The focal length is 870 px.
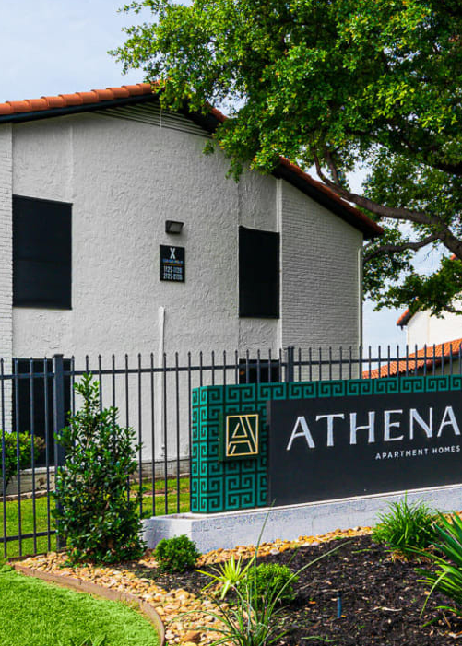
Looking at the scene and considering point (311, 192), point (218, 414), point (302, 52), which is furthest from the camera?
point (311, 192)

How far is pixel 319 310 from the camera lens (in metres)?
21.0

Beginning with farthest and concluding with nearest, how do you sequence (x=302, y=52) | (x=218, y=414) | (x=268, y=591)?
(x=302, y=52) > (x=218, y=414) > (x=268, y=591)

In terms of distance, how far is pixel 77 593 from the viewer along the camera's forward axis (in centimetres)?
738

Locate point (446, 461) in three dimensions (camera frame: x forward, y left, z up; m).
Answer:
(10.29, -2.60, -1.67)

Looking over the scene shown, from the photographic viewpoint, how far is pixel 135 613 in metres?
6.69

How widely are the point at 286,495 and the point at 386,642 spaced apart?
12.0 ft

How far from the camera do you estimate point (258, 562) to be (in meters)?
7.39

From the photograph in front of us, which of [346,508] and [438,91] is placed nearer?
[346,508]

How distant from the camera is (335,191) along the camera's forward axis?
2023 centimetres

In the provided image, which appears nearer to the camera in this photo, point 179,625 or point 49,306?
point 179,625

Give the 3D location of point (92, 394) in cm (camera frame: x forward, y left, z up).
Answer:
(858, 135, -71)

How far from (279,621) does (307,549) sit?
2.06 m

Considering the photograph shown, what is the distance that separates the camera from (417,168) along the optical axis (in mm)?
22501

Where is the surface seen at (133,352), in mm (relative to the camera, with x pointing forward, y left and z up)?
(17298, 1923, -591)

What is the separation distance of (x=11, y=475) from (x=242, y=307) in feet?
22.8

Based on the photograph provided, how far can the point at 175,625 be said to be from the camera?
241 inches

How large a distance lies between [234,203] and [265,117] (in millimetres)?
3107

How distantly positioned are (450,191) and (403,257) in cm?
292

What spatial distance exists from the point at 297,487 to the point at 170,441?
8.32 m

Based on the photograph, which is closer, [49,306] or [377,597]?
[377,597]

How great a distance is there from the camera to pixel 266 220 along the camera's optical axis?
20.1 metres

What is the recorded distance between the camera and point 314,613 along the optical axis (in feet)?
19.4
